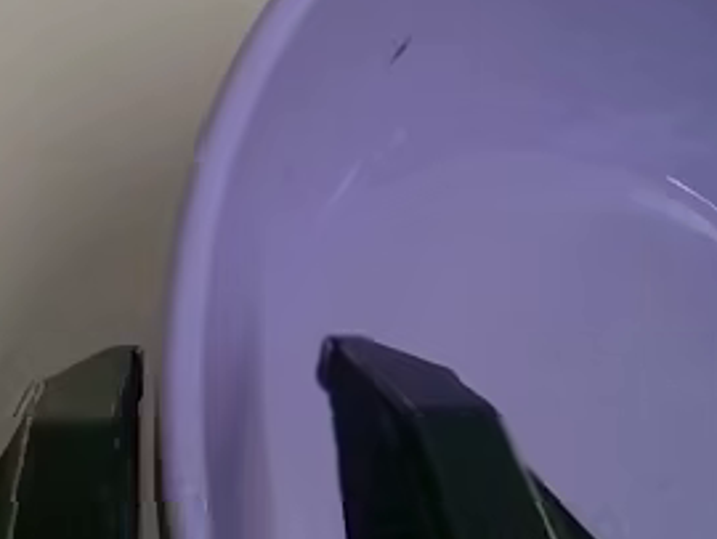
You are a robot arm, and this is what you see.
how far away is the point at column 487, row 298 from the point at column 593, row 253
Use centimeters.
Answer: 1.8 cm
how far away is the point at column 569, row 240 from the point at column 131, row 450
[1] 8.8 cm
[2] 15.4 cm
Answer: [1]
how far away is the point at column 354, row 285 from the point at column 57, row 455
[1] 6.5 cm
[2] 10.4 cm
[3] 16.8 cm
[4] 4.0 cm
Answer: [1]
How far from the camera would you say the point at column 569, row 240 is?
[1] 8.3 cm
[2] 14.7 cm
Answer: [2]
